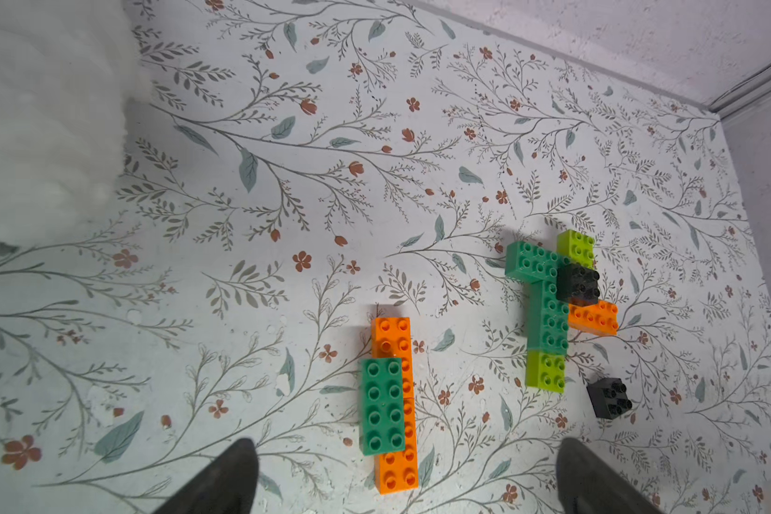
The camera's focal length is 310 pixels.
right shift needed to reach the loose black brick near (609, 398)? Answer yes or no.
Yes
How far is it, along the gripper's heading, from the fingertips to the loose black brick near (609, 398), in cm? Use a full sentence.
The fingertips would come level with the loose black brick near (609, 398) after a forward move of 17.8 centimeters.
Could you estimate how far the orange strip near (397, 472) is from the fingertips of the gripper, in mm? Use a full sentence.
The orange strip near (397, 472) lies roughly 179 millimeters from the fingertips.
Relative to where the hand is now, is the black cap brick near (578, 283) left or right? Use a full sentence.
The side of the gripper that the black cap brick near (578, 283) is on is the right.
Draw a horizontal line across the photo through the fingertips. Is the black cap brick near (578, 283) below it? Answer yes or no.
No.
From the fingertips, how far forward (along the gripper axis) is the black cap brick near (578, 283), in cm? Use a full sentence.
Looking down the gripper's axis, the fingertips are behind the black cap brick near (578, 283) by 20.8 centimeters.
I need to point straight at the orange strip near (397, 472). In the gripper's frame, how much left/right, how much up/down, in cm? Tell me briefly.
Move the gripper 1.1 centimeters left and 15.2 centimeters down.
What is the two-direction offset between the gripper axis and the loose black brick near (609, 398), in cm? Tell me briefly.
You'd move 21.0 centimeters right and 16.9 centimeters down.
